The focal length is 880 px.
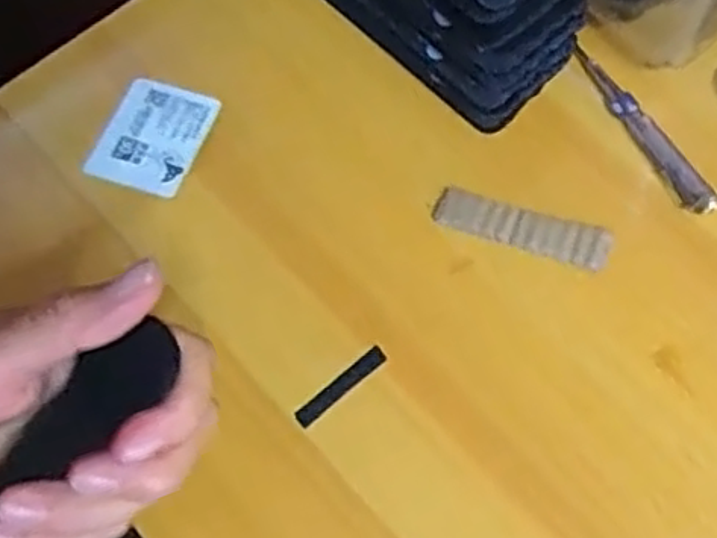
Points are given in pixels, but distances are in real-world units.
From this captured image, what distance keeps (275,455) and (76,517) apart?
0.123 metres

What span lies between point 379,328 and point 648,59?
19.9 cm

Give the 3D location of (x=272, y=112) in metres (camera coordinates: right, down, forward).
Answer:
(-0.042, -0.082, 0.467)

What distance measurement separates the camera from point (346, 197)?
0.441 m

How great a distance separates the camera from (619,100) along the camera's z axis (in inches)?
17.16

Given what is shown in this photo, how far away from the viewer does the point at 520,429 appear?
391mm

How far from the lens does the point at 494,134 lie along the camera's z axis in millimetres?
445

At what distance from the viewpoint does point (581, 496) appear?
0.377 m

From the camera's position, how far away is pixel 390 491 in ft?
1.283

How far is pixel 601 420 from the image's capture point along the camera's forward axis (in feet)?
1.271

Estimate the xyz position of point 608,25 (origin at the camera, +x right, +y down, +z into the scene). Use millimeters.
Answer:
(131, -128, 438)

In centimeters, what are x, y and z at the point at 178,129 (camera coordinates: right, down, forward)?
(-8.9, -7.3, 47.4)

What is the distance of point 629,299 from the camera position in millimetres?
400

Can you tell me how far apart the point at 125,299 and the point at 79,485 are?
56mm

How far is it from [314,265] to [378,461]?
0.320 ft

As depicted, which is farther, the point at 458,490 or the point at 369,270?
the point at 369,270

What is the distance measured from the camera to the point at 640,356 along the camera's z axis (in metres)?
0.393

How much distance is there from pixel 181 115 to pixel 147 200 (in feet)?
0.170

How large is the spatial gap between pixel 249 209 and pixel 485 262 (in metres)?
0.119
